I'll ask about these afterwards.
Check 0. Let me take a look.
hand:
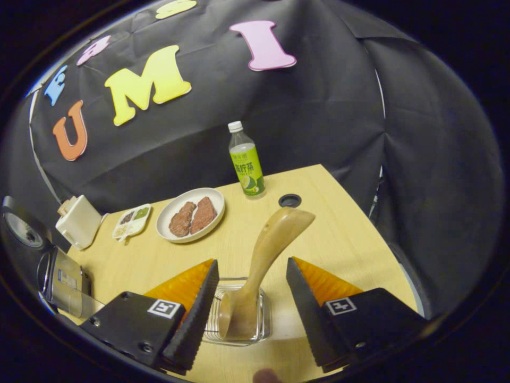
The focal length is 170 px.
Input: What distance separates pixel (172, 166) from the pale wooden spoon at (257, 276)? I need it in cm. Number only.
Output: 60.7
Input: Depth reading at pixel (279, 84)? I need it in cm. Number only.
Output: 47.9
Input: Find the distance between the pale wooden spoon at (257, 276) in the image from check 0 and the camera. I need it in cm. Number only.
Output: 12.2
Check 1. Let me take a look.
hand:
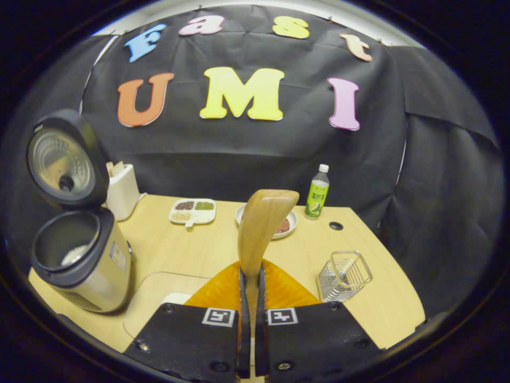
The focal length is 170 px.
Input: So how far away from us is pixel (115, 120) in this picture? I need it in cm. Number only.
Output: 55.3
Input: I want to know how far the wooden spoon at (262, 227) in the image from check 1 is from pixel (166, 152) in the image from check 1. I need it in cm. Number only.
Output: 75.2
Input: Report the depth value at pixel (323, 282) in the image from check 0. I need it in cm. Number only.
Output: 9.7
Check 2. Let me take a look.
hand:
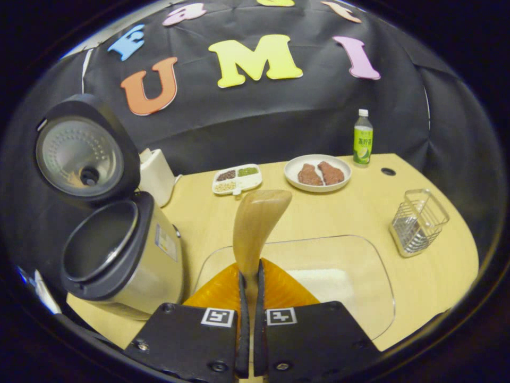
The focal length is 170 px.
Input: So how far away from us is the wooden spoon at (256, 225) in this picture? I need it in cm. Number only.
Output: 9.8
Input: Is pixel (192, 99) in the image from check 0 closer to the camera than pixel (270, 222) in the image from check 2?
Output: Nope.
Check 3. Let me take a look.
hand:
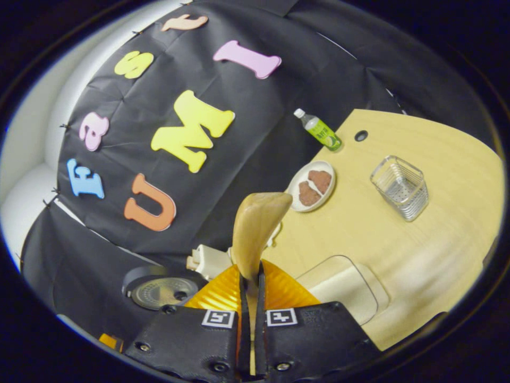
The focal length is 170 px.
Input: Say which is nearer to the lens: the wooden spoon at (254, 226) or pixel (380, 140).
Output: wooden spoon at (254, 226)
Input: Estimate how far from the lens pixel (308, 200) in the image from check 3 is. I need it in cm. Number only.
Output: 54.4
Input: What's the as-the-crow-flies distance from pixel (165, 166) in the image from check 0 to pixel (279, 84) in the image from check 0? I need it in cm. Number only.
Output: 55.2
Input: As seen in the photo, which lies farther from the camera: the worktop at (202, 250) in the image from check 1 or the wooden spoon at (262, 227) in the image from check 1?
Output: worktop
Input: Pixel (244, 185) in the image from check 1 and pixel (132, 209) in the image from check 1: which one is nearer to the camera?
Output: pixel (132, 209) in the image from check 1
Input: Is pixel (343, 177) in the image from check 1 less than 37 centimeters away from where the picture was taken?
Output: Nope.
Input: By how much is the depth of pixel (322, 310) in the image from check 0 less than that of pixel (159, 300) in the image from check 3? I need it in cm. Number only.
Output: 26.7
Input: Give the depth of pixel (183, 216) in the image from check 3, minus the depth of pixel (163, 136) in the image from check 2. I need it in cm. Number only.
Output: 17.8
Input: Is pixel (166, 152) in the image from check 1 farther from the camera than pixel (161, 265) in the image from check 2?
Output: Yep.
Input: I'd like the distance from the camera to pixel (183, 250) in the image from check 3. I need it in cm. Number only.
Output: 91.3
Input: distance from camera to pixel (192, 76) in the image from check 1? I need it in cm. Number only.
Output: 56.3
